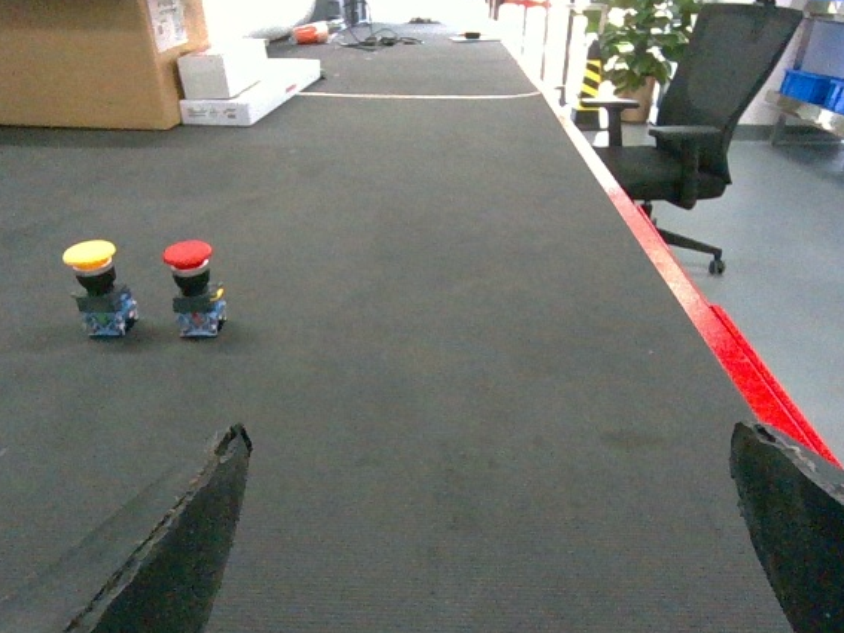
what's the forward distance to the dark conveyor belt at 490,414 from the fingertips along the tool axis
Depth-wise, along the approach, the dark conveyor belt at 490,414 lies in front of the fingers by 26.6 cm.
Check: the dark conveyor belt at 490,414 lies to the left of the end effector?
No
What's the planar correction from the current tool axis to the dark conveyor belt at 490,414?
To line the gripper up with the dark conveyor belt at 490,414 in its own frame, it should move 2.8 cm right and 21.1 cm down.
